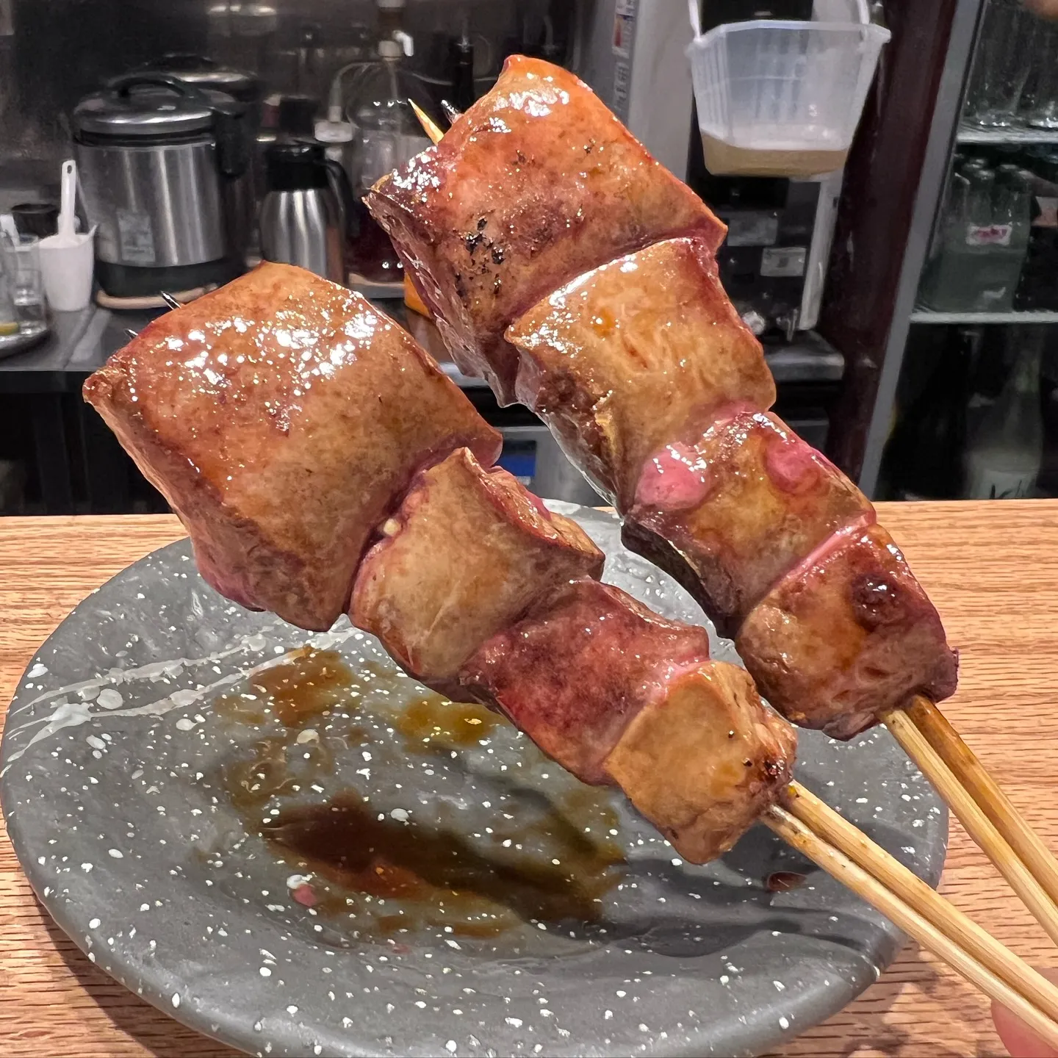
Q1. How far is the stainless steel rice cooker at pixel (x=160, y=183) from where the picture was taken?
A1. About 2538 mm from the camera.

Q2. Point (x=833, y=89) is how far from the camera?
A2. That's 2408 mm.

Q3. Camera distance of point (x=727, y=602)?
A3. 1120 mm or so.

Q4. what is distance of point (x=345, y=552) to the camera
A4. 1120 mm from the camera.

